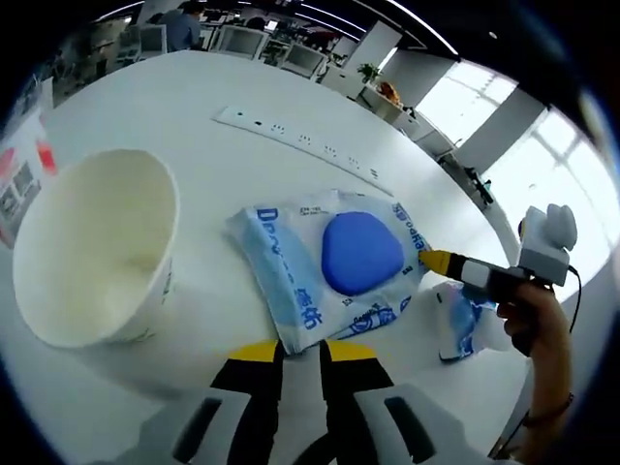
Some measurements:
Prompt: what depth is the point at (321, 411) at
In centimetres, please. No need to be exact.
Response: 14cm

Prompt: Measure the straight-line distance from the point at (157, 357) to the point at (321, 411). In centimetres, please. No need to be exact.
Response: 14cm

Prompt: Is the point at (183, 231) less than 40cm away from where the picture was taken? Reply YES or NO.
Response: YES

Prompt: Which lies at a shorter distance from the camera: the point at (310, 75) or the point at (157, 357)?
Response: the point at (157, 357)

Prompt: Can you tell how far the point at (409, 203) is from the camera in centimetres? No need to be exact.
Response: 42cm

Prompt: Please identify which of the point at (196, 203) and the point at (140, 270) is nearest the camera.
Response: the point at (140, 270)

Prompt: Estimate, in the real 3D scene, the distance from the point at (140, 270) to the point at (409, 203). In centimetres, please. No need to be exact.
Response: 48cm

